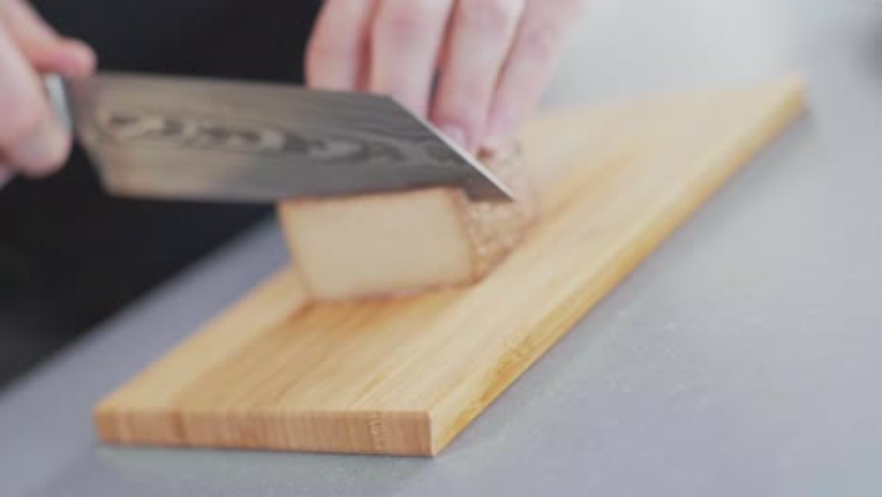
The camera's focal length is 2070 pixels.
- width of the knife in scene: 0.046 m.
